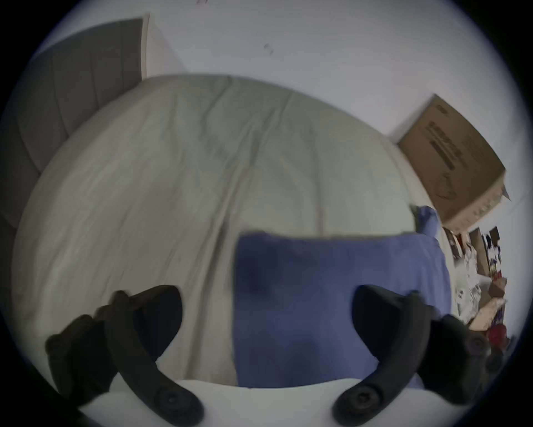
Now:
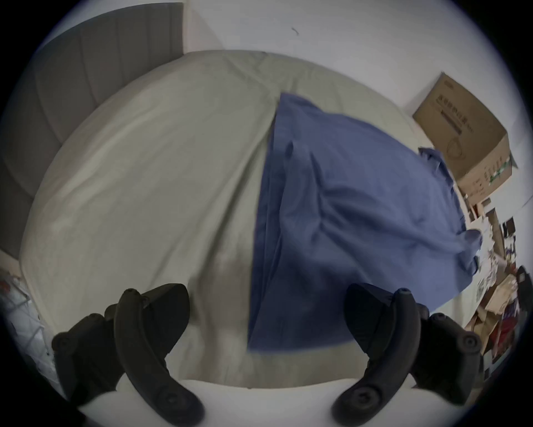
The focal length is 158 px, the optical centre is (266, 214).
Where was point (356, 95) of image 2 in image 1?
[340, 145]
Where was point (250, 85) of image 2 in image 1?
[173, 179]
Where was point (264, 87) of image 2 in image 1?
[193, 184]
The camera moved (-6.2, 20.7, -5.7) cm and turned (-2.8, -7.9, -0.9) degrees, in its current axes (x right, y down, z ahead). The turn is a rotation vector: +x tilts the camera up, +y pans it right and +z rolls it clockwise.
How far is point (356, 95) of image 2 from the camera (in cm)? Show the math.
Same point in image 1: (340, 145)
Lens distortion: too large to triangulate
Depth by eye ~ 36.9 cm
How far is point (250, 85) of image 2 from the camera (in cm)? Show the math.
Same point in image 1: (173, 179)
Lens distortion: too large to triangulate
Depth by eye ~ 25.2 cm
